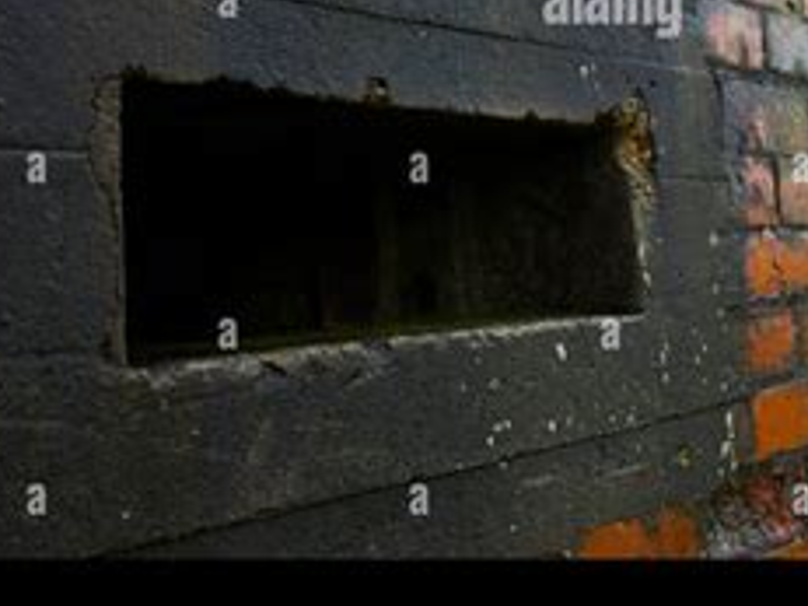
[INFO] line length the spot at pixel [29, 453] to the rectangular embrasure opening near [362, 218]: 0.50m
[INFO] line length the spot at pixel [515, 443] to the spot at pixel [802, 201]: 0.48m
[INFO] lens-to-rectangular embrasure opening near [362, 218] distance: 1.64m
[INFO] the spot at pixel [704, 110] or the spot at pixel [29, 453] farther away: the spot at pixel [704, 110]
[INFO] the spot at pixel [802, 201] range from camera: 1.84m
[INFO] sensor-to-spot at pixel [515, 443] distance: 1.46m
